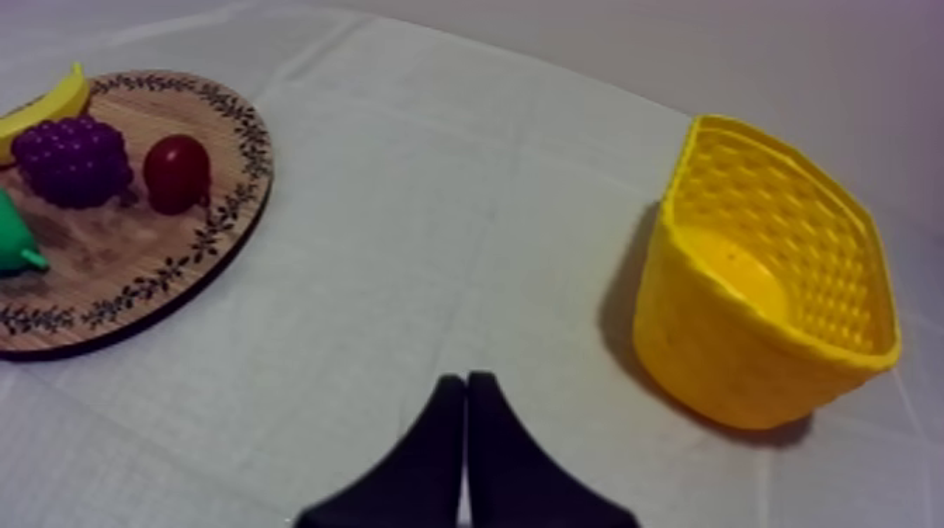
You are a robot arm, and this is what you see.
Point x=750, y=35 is 12.6 centimetres above the tabletop.
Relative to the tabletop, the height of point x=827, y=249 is 6.2 centimetres.
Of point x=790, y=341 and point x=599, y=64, point x=599, y=64 is lower.
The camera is 25.8 centimetres above the tabletop.
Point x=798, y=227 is 5.6 centimetres above the tabletop.
